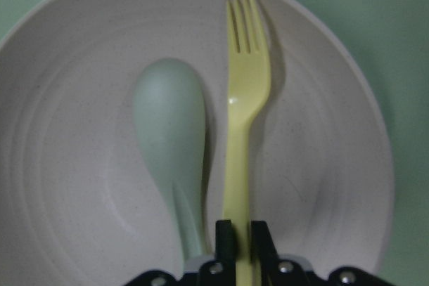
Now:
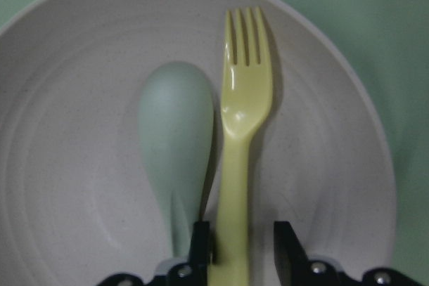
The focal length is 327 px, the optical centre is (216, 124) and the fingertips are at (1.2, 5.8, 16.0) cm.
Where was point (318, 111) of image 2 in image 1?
[319, 96]
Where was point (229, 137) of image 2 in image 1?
[231, 122]
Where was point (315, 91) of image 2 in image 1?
[315, 77]
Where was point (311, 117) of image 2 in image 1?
[312, 101]
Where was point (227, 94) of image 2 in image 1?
[230, 82]
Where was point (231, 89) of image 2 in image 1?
[235, 75]
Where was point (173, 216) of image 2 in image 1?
[176, 203]
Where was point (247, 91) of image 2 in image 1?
[249, 77]
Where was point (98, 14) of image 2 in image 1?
[104, 10]
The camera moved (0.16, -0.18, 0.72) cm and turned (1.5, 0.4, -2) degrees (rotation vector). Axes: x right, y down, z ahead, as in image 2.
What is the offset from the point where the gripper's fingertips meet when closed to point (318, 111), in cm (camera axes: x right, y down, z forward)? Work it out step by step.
In image 1: (319, 96)
Lens distortion: small
With the camera's turn undone = (319, 96) rotated by (-1.5, -0.4, 2) degrees = (317, 108)
Parallax in y = 108 - 111 = -3 px, too small to triangulate
Estimated depth ≈ 14.4 cm
Right of the camera = (x - centre x) × depth / focal length = (318 - 216) × 14.4 / 327 = 4.5 cm
Down from the camera = (y - centre y) × depth / focal length = (111 - 124) × 14.4 / 327 = -0.6 cm
From the fingertips = (right, down, depth) - fingertips = (4.5, -0.6, 14.4) - (1.2, 5.8, 16.0) = (3.3, -6.4, -1.6) cm
Is that point where the fingertips would close? no
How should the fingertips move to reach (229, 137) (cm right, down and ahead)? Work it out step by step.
In image 1: (231, 122)
Lens distortion: small
With the camera's turn undone = (231, 122) rotated by (-1.5, -0.4, 2) degrees = (229, 131)
Parallax in y = 131 - 137 = -6 px, too small to triangulate
Estimated depth ≈ 15.0 cm
Right of the camera = (x - centre x) × depth / focal length = (229 - 216) × 15.0 / 327 = 0.6 cm
Down from the camera = (y - centre y) × depth / focal length = (137 - 124) × 15.0 / 327 = 0.6 cm
From the fingertips = (right, down, depth) - fingertips = (0.6, 0.6, 15.0) - (1.2, 5.8, 16.0) = (-0.6, -5.2, -1.0) cm
Is that point where the fingertips would close? no
